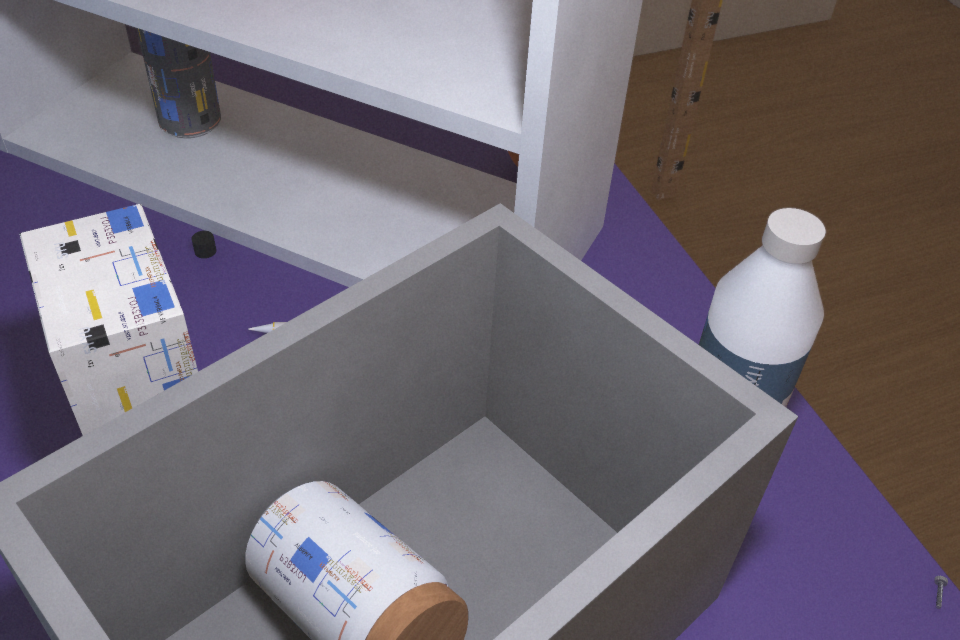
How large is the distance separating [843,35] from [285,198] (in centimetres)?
228.2

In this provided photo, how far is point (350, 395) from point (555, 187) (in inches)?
7.79

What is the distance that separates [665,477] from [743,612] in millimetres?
106

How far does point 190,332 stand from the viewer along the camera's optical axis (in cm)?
69.9

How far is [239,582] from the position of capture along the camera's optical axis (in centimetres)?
55.6

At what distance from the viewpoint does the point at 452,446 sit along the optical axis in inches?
25.01

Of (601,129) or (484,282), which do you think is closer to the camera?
(484,282)

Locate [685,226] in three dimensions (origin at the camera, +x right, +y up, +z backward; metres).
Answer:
(0.433, 0.197, -2.055)

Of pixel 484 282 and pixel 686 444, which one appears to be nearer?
pixel 686 444

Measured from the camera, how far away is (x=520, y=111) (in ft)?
1.921

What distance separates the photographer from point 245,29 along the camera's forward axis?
25.10 inches

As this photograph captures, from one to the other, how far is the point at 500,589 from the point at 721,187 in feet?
5.677

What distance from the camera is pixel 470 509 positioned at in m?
0.602

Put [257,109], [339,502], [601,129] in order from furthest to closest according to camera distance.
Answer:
[257,109] → [601,129] → [339,502]

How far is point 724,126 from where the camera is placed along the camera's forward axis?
2318mm

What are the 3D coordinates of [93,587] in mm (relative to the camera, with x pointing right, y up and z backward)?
(-185, -128, -466)

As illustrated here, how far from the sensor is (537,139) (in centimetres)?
56.6

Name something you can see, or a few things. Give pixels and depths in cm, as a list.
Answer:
- bolt (940, 584): 57.8 cm
